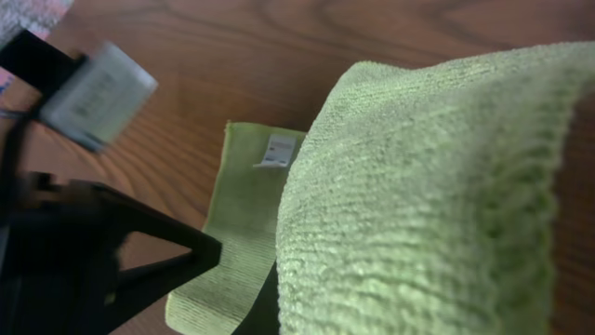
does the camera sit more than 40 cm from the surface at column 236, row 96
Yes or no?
no
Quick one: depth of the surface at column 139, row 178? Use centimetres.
about 30.8 cm
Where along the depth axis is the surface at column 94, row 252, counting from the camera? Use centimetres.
about 12.2 cm
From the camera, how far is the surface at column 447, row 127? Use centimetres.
about 7.2 cm
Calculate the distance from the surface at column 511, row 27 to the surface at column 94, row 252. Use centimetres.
about 28.6 cm
